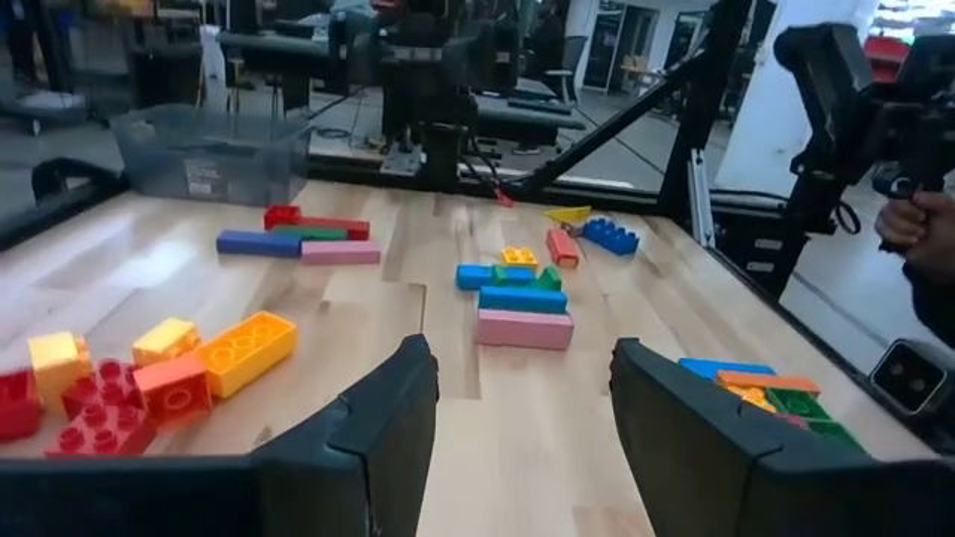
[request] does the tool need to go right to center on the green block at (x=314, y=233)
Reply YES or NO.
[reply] NO.
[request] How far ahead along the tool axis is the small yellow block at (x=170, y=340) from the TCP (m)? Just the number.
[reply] 0.161
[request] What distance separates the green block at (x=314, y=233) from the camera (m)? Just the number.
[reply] 0.492
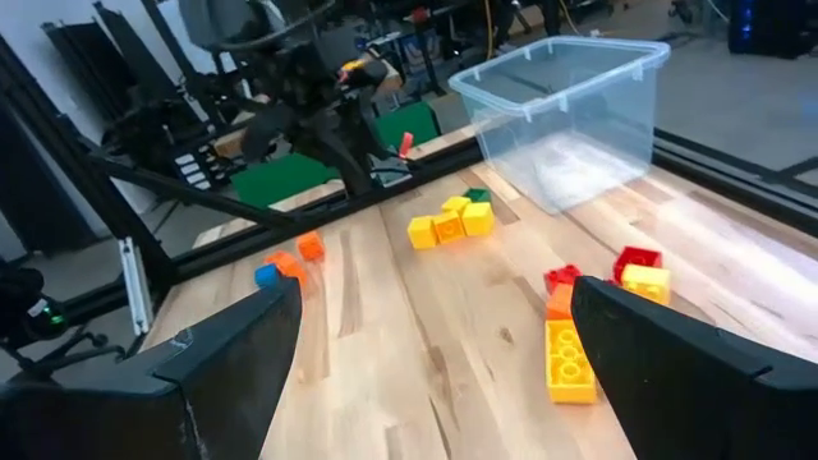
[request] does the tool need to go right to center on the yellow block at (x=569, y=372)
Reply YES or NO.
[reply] YES.
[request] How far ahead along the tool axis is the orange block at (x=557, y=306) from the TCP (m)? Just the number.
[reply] 0.206
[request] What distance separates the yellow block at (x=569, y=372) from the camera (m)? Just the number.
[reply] 0.310
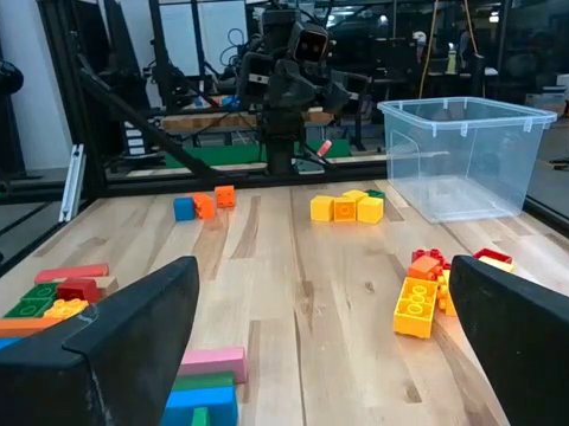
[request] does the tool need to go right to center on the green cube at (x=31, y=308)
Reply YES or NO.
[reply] NO.
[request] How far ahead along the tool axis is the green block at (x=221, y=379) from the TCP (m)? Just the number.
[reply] 0.130
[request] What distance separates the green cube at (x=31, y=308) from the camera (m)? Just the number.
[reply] 0.375
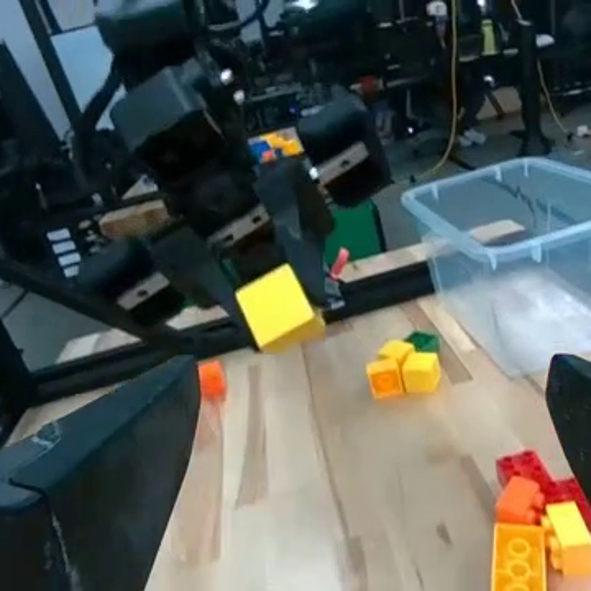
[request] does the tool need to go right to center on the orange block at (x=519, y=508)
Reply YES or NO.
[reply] YES.
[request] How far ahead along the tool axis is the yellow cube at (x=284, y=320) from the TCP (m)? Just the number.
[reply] 0.131
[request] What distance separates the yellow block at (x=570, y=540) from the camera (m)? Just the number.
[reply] 0.329
